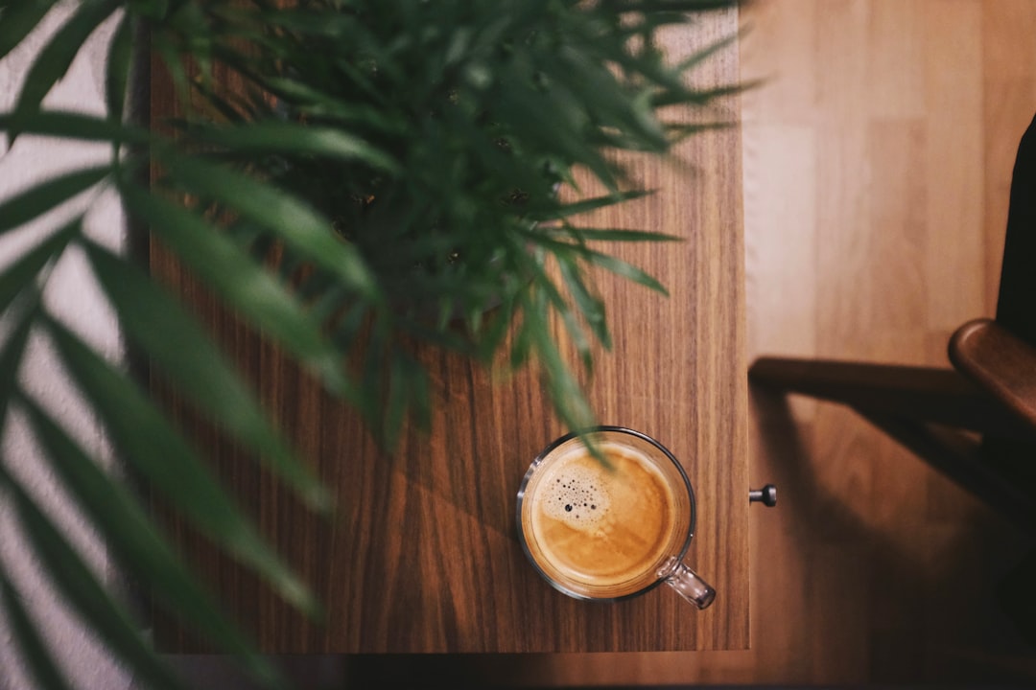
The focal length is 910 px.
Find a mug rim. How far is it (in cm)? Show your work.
Location: (598, 430)
Opposite edges: (519, 532), (691, 484)
Apparent size = sqrt((691 - 519)**2 + (532 - 484)**2) = 179 px
Physical size ~ 8.4 cm
Depth = focal length * physical size / apparent size = 910 * 8.4 / 179 = 42.7 cm
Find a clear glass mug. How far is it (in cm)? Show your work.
Location: (610, 517)
Opposite edges: (531, 466), (714, 589)
Apparent size = sqrt((714 - 531)**2 + (589 - 466)**2) = 220 px
Physical size ~ 10.4 cm
Depth = focal length * physical size / apparent size = 910 * 10.4 / 220 = 43.0 cm
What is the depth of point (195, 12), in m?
0.292
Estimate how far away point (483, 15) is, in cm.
27.8
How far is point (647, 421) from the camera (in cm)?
44.6
